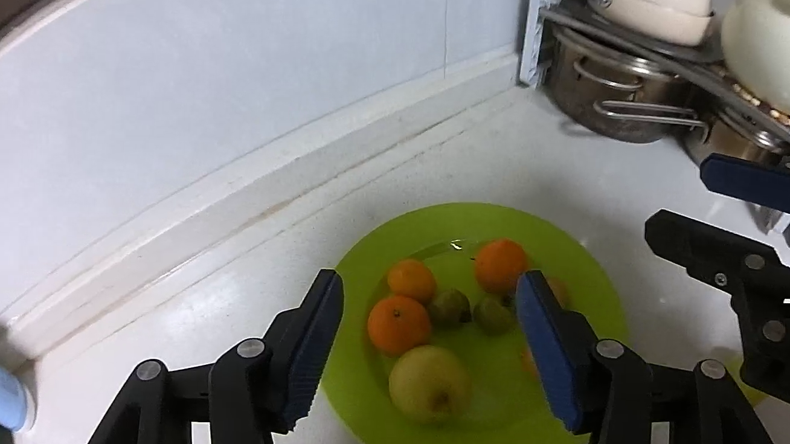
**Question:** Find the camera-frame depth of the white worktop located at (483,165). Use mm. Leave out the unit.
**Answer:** 384

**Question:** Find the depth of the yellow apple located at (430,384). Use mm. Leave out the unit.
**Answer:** 179

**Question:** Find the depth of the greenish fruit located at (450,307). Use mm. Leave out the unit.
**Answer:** 236

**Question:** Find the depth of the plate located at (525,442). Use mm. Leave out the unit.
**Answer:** 180

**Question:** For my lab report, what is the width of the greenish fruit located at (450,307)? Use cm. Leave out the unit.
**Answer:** 2.7

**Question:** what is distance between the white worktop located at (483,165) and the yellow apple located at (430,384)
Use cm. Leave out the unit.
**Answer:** 24.7

